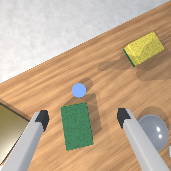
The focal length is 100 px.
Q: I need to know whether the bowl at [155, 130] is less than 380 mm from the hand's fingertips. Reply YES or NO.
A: YES
